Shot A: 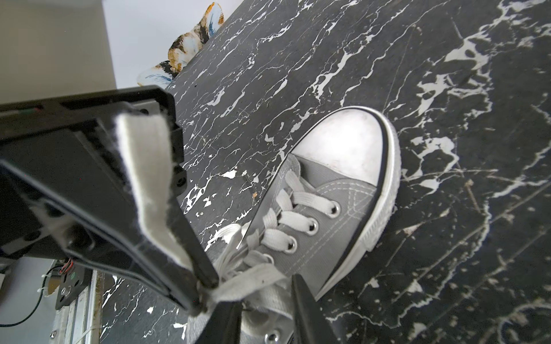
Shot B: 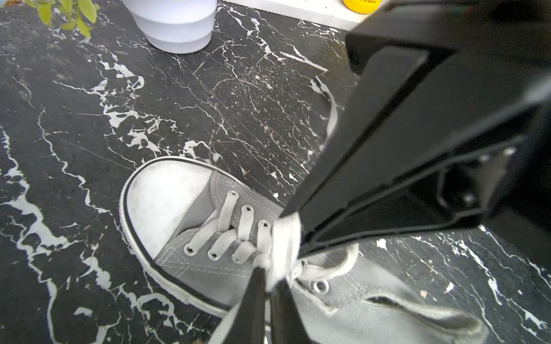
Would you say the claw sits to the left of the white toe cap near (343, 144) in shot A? Yep
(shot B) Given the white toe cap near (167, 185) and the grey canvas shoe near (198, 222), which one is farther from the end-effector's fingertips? The white toe cap
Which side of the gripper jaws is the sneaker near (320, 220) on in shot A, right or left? Right
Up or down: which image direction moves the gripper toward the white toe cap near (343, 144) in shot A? Up
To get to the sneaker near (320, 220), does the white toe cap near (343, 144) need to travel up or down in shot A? Down
